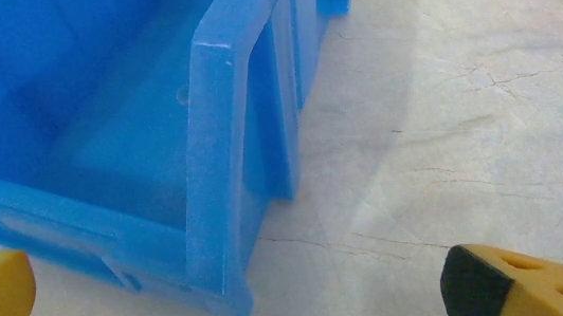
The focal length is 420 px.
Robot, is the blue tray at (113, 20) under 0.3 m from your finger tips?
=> Yes.
